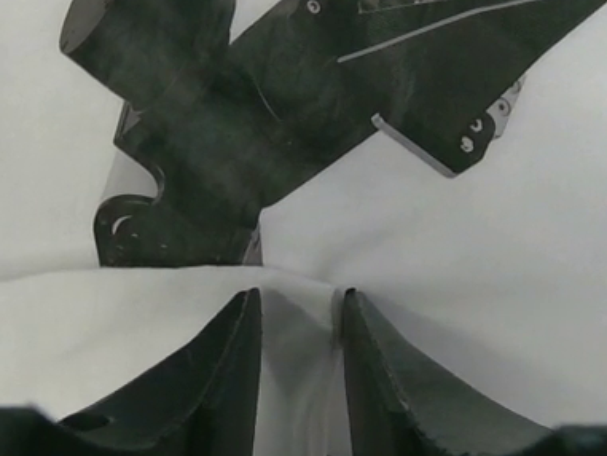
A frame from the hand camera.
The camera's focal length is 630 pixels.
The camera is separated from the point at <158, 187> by 0.158 meters.
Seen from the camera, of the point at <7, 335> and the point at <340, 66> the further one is the point at <7, 335>.
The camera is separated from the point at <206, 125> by 0.152 meters.
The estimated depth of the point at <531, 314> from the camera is 0.141 meters.
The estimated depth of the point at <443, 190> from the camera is 0.142 meters.
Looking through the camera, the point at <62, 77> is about 0.160 meters away.
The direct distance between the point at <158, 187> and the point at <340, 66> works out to 0.054 meters.
